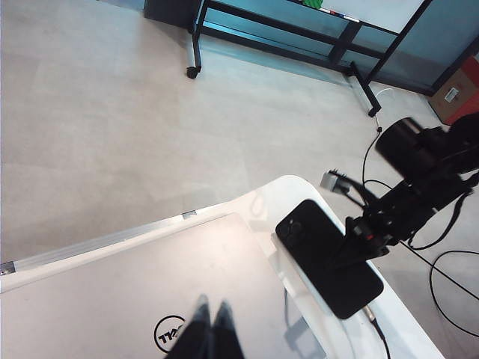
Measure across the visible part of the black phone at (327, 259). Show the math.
True size ≈ 16.7 cm
Opposite edges: (290, 213), (364, 305)
Apparent size = √((364 - 290)² + (305 - 213)²) = 118 px
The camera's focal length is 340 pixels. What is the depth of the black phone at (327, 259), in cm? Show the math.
Depth = focal length · true size / apparent size = 340 · 16.7 / 118 = 48.1 cm
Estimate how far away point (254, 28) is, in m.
2.302
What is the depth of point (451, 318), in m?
1.475
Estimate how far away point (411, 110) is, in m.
2.619
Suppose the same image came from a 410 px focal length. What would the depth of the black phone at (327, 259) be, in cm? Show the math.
Depth = focal length · true size / apparent size = 410 · 16.7 / 118 = 58.0 cm
